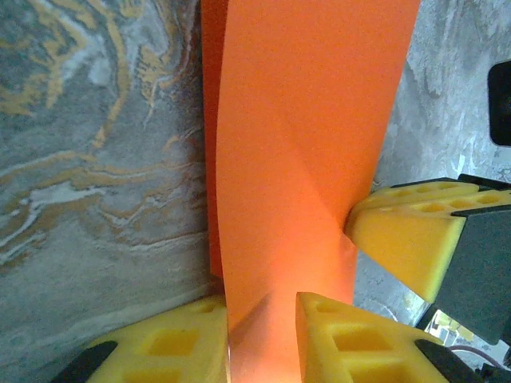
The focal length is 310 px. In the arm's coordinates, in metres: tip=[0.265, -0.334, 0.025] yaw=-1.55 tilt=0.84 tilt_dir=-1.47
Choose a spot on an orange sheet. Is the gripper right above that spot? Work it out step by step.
Orange sheet: pixel (311, 68)
Going straight down, the gripper lands at: (247, 299)
Gap right in the image ≈ 0.027 m
Gap up in the image ≈ 0.066 m
Image right, in the arm's axes = (cos(yaw), sin(yaw)) = (cos(-1.55), sin(-1.55)) = (0.021, -1.000)
Image up, in the arm's axes = (-sin(yaw), cos(yaw)) = (1.000, 0.021)
Move = gap right × image right + gap up × image up = 0.027 × (0.021, -1.000) + 0.066 × (1.000, 0.021) = (0.067, -0.026) m
Target = tip + move = (0.265, -0.334) + (0.067, -0.026) = (0.332, -0.360) m
Distance to move = √(0.067² + (-0.026)²) = 0.072 m
Lined up (within 0.02 m)? 0.072 ≥ 0.02, so no
